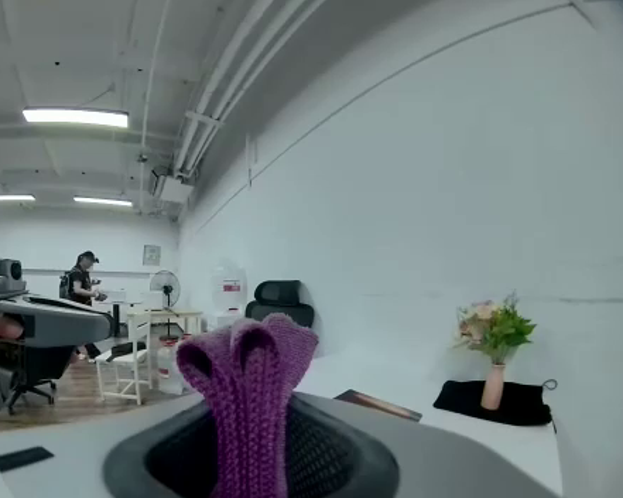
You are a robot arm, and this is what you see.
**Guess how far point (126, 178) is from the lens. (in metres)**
approximately 3.019m

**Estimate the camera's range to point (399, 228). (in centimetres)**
approximately 91.3cm

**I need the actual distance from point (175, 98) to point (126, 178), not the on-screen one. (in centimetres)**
approximately 206.2cm

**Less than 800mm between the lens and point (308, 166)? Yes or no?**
no

